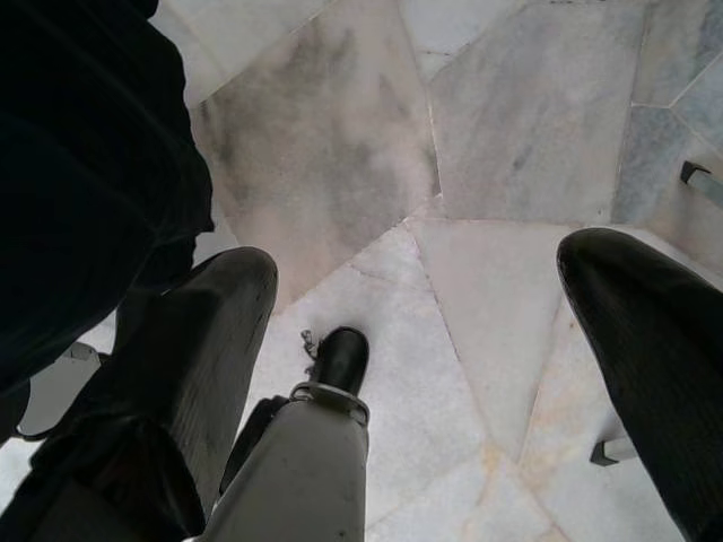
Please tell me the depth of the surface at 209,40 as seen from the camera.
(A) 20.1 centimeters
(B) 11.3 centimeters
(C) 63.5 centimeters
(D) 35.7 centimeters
C
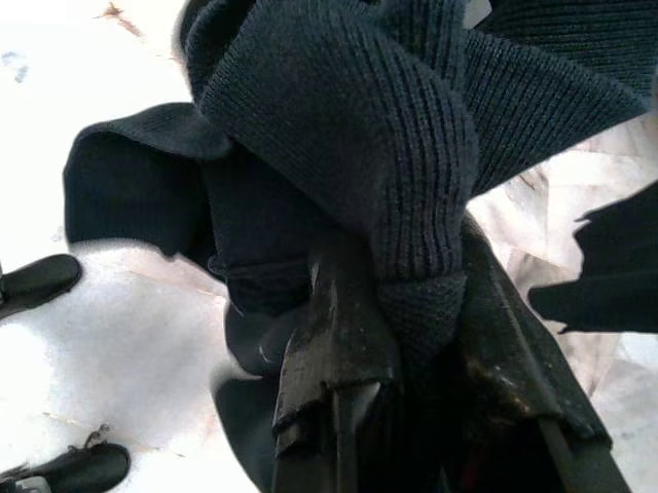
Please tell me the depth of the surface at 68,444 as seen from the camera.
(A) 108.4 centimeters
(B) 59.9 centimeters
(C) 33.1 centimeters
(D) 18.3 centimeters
B
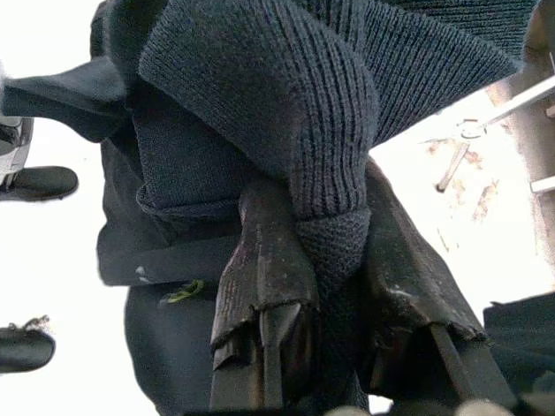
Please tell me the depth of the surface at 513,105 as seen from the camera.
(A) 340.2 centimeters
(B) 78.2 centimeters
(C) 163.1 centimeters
B
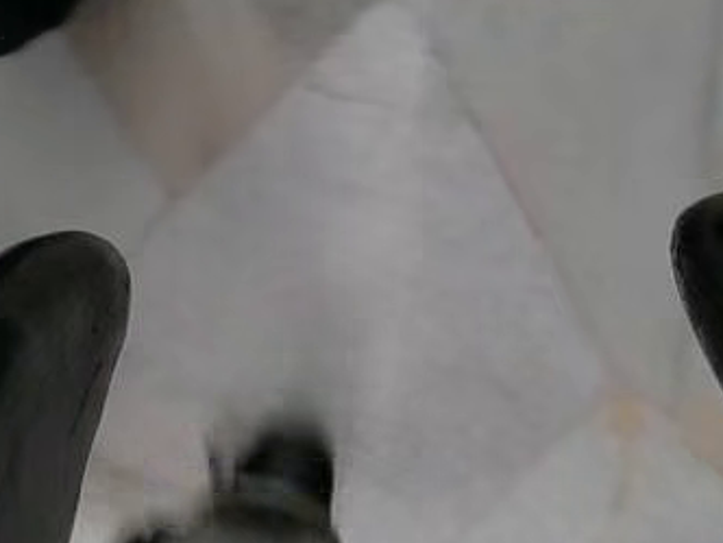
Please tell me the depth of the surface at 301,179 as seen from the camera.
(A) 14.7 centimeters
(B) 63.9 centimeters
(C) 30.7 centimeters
B
